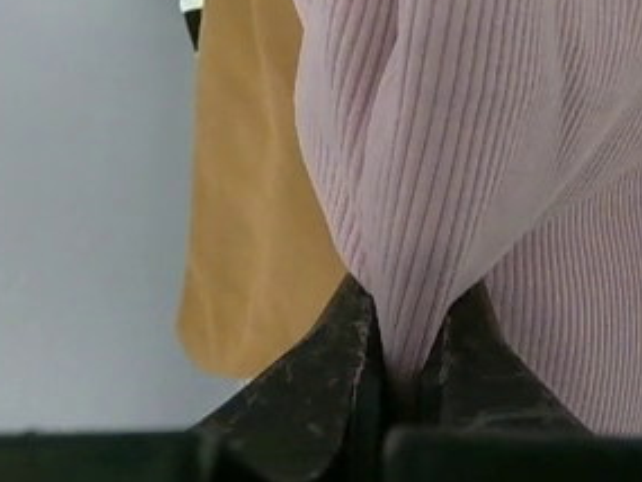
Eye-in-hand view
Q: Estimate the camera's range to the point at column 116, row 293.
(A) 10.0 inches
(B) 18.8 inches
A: (B) 18.8 inches
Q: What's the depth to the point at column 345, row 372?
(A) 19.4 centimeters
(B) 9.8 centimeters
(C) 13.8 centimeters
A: (B) 9.8 centimeters
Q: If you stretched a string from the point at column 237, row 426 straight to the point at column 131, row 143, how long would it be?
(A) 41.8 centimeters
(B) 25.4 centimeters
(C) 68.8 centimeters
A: (A) 41.8 centimeters
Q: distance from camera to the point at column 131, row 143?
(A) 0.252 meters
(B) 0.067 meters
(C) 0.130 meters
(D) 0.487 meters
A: (D) 0.487 meters
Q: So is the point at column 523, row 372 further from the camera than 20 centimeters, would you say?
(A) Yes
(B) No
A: (B) No
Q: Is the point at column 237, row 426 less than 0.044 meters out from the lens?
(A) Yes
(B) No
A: (B) No
